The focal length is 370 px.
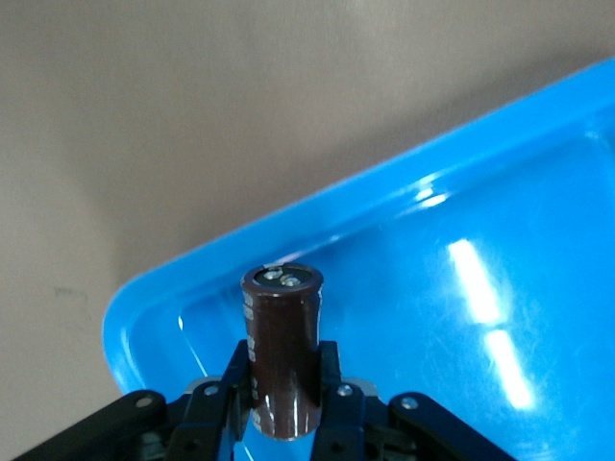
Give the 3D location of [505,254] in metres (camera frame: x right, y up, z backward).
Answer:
(0.086, -0.009, -0.163)

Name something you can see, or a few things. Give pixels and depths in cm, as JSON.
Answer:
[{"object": "capacitor", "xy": [282, 351], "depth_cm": 12.6}]

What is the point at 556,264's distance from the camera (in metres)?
0.16

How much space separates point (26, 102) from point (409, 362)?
0.23 m

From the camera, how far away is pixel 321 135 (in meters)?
0.17

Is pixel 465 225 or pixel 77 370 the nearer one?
pixel 465 225

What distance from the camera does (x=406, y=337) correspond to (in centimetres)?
17.6

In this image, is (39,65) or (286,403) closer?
(286,403)

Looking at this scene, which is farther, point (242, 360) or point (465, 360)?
point (465, 360)

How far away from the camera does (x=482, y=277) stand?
16.6 cm

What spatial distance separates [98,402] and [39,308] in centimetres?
6.4

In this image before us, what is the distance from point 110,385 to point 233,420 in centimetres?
13.4

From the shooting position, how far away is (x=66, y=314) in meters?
0.21

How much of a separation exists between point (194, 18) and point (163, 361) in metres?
0.16

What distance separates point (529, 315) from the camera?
16.7 cm

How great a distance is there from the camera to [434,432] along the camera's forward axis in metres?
0.10

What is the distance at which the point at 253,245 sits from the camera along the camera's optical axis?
5.79 inches

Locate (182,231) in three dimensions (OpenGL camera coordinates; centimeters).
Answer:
(-6.5, 0.1, -18.8)
